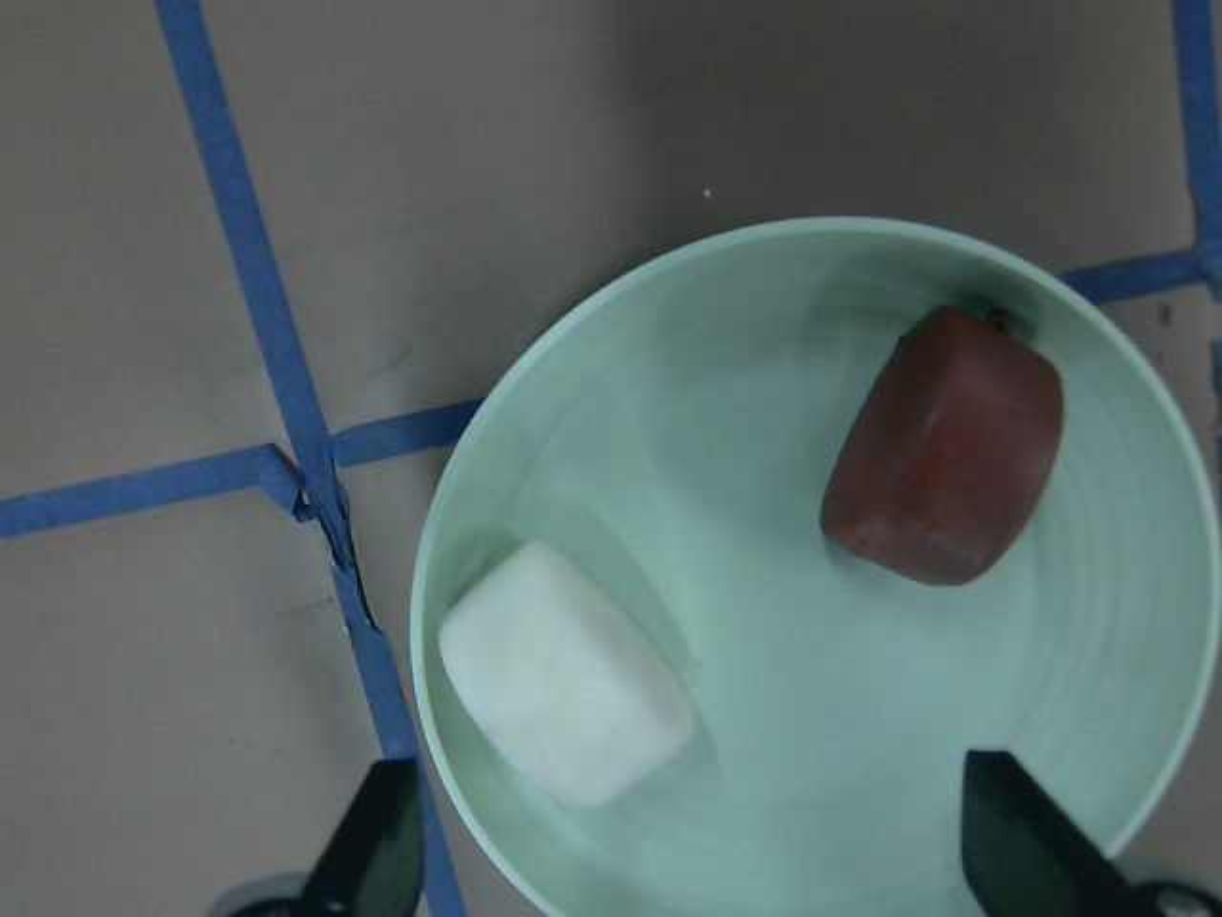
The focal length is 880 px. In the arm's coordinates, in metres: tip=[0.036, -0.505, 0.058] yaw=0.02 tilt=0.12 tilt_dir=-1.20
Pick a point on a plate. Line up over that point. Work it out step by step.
Plate: pixel (764, 631)
Spot straight below the gripper: (657, 647)
Error right in the image ≈ 0.028 m
Error up in the image ≈ -0.001 m
Image right, in the arm's axes = (cos(yaw), sin(yaw)) = (cos(0.02), sin(0.02)) = (1.000, 0.020)
Image up, in the arm's axes = (-sin(yaw), cos(yaw)) = (-0.020, 1.000)
Move = error right × image right + error up × image up = 0.028 × (1.000, 0.020) + (-0.001) × (-0.020, 1.000) = (0.028, 0.000) m
New position = tip + move = (0.036, -0.505) + (0.028, 0.000) = (0.064, -0.505) m
Distance to move = √(0.028² + 0.000²) = 0.028 m
Already lined up (within 0.02 m)? 0.028 ≥ 0.02, so no
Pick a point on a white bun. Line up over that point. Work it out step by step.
White bun: pixel (566, 675)
Spot straight below the gripper: (657, 647)
Error right in the image ≈ -0.022 m
Error up in the image ≈ -0.001 m
Image right, in the arm's axes = (cos(yaw), sin(yaw)) = (cos(0.02), sin(0.02)) = (1.000, 0.020)
Image up, in the arm's axes = (-sin(yaw), cos(yaw)) = (-0.020, 1.000)
Move = error right × image right + error up × image up = -0.022 × (1.000, 0.020) + (-0.001) × (-0.020, 1.000) = (-0.022, -0.001) m
New position = tip + move = (0.036, -0.505) + (-0.022, -0.001) = (0.014, -0.506) m
Distance to move = √((-0.022)² + (-0.001)²) = 0.022 m
Already lined up (within 0.02 m)? 0.022 ≥ 0.02, so no
